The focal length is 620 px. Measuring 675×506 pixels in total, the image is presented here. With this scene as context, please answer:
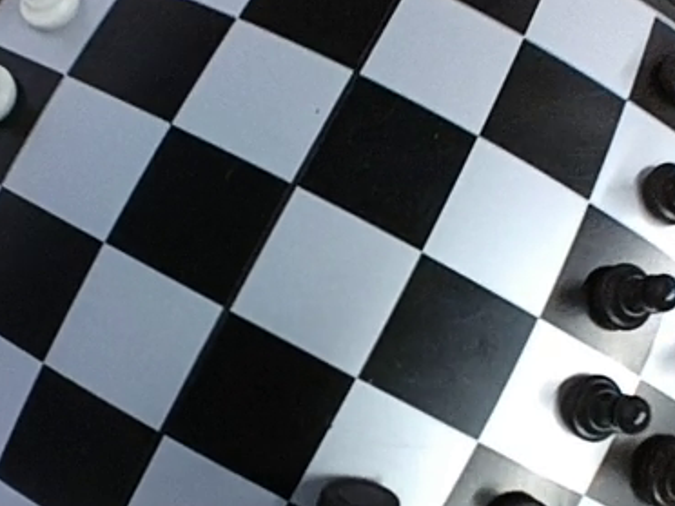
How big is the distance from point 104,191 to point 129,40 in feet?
0.128

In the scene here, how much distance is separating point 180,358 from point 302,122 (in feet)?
0.198

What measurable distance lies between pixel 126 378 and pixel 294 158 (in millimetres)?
63

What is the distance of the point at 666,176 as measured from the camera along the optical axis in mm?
141

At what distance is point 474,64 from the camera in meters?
0.147

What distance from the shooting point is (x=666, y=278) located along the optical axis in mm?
120

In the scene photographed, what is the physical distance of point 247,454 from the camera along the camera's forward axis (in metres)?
0.131

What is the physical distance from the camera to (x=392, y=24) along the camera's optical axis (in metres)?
0.147

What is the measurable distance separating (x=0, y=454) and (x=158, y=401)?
0.043m

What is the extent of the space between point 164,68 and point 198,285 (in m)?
0.054

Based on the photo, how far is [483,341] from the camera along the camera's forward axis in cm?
13.8

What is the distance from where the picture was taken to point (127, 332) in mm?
133

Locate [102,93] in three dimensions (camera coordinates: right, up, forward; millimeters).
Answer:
(-56, 39, 140)

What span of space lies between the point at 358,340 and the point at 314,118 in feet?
0.169

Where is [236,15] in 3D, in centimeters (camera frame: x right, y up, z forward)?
(-2.4, 5.9, 14.5)

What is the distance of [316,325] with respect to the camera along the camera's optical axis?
0.446ft

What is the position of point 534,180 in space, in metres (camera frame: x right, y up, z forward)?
(0.047, 0.018, 0.144)

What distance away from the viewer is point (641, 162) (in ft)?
0.481
